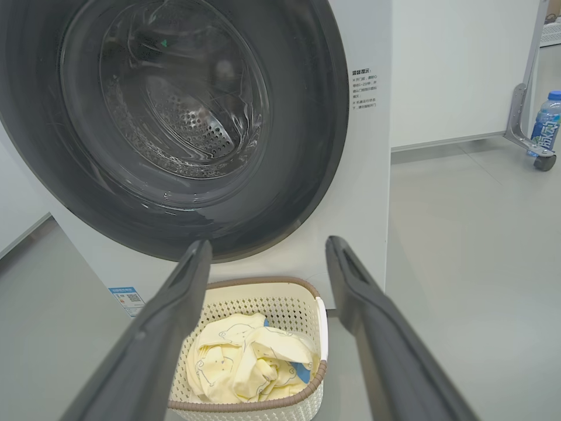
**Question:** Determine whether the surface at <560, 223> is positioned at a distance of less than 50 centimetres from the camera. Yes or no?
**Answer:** No.

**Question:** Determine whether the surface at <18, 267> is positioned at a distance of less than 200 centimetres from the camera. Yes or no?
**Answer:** Yes.

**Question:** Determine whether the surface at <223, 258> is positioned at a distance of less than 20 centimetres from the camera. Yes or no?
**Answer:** No.

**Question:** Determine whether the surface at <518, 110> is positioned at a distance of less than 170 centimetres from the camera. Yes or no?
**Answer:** Yes.

